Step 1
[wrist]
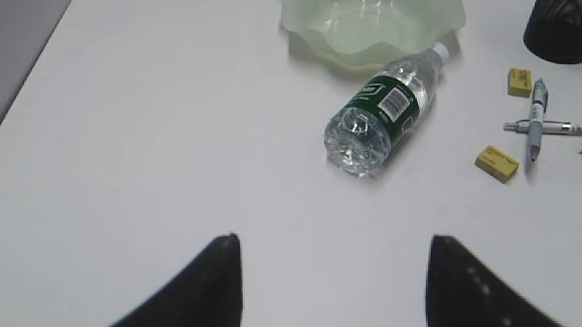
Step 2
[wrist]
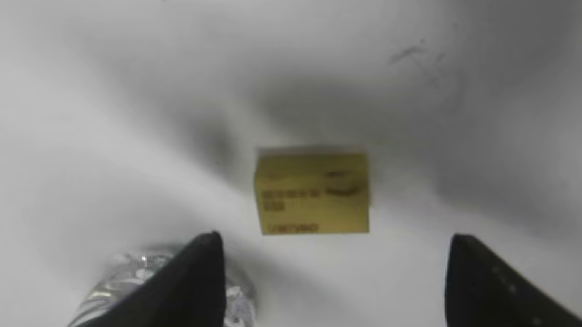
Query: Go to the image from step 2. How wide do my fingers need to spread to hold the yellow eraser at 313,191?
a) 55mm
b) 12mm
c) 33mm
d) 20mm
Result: c
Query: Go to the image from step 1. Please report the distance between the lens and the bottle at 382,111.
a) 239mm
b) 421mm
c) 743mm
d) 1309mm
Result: b
